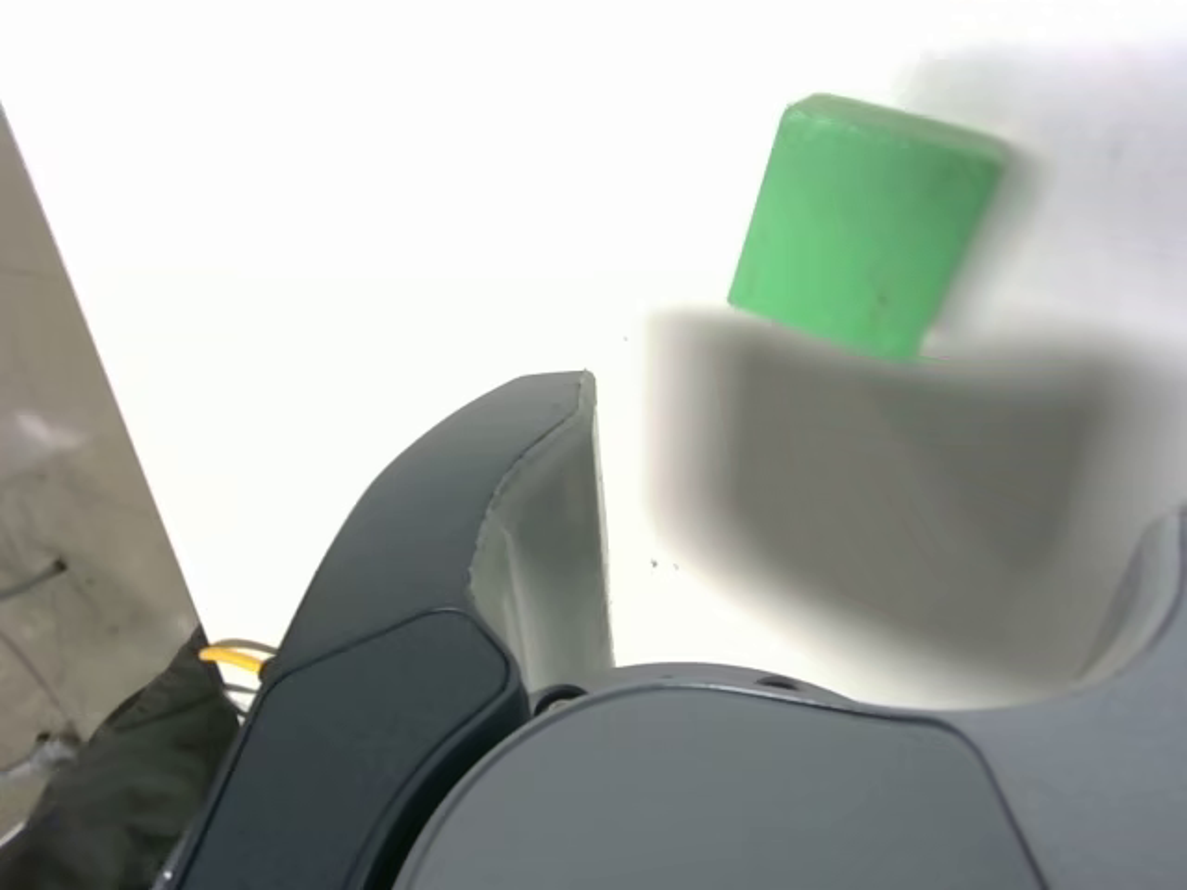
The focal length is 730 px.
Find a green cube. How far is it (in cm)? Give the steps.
Position in the image: (876, 193)
Opposite edges: (761, 190), (962, 257)
Apparent size = sqrt((962 - 761)**2 + (257 - 190)**2) = 212 px
Physical size ~ 4.0 cm
Depth = focal length * physical size / apparent size = 730 * 4.0 / 212 = 13.8 cm
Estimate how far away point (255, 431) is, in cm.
30.2
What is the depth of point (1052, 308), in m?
0.163
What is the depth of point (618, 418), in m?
0.226
